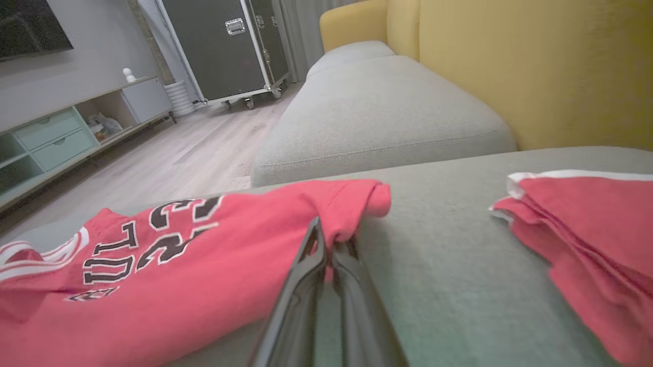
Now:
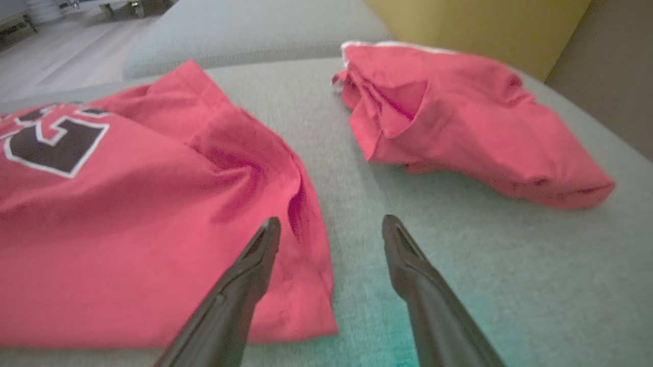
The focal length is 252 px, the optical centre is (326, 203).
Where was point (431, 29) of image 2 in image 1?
[558, 117]
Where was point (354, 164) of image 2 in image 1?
[565, 335]
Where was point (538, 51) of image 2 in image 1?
out of view
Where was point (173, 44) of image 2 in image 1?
[296, 147]
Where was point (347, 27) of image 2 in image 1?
[458, 121]
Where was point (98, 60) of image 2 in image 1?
[218, 145]
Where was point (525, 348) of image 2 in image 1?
out of view
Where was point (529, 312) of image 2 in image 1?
out of view
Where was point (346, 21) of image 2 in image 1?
[454, 114]
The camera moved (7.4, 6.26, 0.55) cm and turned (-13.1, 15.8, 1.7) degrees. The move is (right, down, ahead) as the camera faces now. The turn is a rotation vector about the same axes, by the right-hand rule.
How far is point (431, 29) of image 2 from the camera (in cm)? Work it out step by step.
Match in image 1: (558, 117)
Lens distortion: too large to triangulate
Depth: about 45.0 cm
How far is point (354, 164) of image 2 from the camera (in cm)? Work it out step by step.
Match in image 1: (565, 335)
Lens distortion: too large to triangulate
Depth: about 17.5 cm
